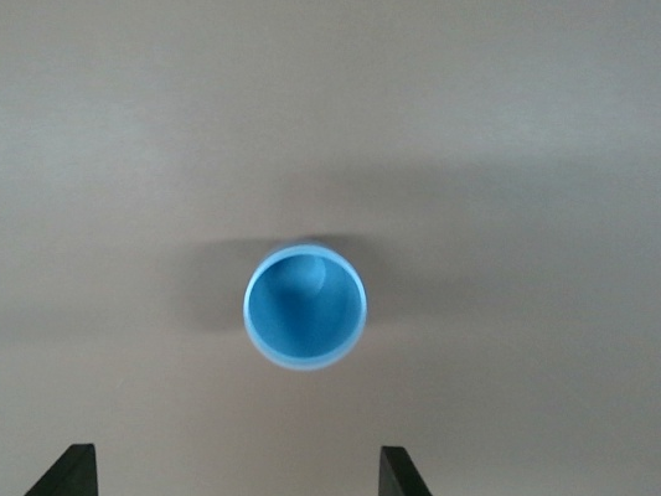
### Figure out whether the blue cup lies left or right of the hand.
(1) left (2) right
2

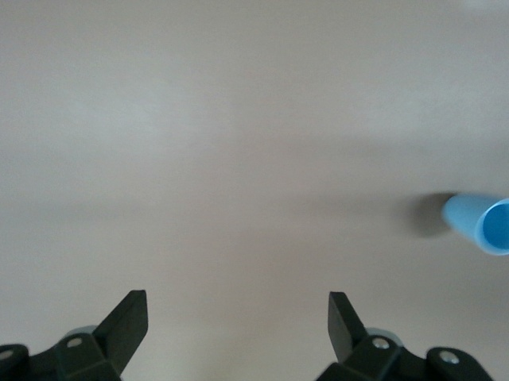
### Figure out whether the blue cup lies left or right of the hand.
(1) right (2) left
1

